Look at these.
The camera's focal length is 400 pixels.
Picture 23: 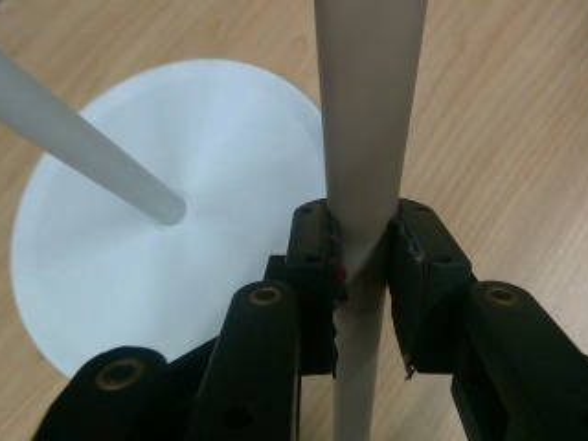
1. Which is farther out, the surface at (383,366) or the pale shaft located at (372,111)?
It would be the surface at (383,366).
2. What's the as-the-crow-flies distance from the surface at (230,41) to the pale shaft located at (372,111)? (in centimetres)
About 24.6 cm, straight-line.
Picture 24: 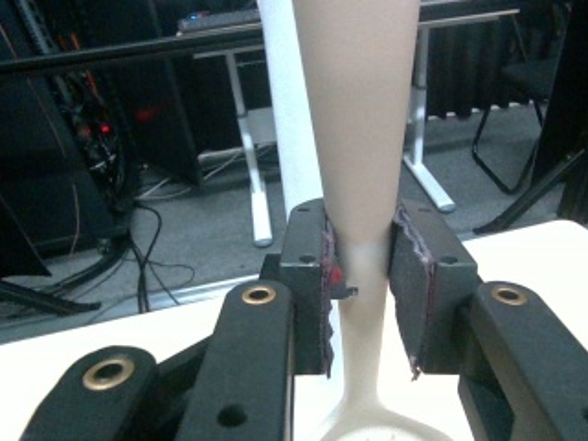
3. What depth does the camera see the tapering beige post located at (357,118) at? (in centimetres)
Around 7.2 cm.
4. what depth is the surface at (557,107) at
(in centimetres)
It's roughly 115.4 cm from the lens.
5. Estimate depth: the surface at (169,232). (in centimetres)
Around 158.7 cm.
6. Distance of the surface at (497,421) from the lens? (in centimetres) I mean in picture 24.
The depth is 6.5 cm.
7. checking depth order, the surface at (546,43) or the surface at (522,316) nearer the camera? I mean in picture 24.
The surface at (522,316) is closest.
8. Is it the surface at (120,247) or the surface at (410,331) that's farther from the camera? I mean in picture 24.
The surface at (120,247), by depth.
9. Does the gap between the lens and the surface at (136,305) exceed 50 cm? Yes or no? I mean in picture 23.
no
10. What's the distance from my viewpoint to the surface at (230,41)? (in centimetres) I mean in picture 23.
Roughly 28.5 cm from the viewpoint.
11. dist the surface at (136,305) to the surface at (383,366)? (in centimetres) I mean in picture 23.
~13.9 cm
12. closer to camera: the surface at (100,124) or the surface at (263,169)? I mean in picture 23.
The surface at (263,169) is in front.
